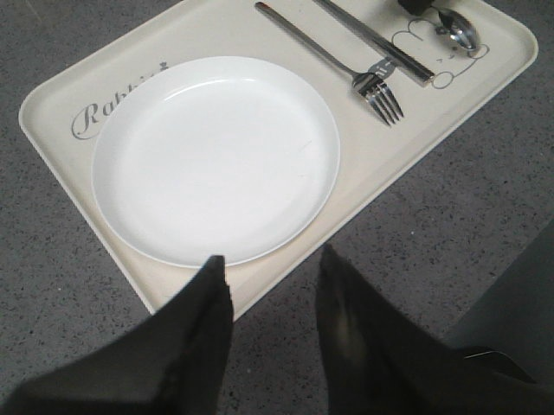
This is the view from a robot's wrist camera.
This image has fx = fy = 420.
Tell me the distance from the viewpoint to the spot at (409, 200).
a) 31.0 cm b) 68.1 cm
a) 31.0 cm
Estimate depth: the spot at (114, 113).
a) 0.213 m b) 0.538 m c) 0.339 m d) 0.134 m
c) 0.339 m
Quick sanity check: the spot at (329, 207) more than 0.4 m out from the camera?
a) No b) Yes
a) No
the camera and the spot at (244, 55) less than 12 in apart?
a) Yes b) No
b) No
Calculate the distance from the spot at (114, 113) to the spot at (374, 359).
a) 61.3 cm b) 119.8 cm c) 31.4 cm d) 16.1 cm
c) 31.4 cm
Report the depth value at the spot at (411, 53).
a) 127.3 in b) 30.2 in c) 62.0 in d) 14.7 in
d) 14.7 in
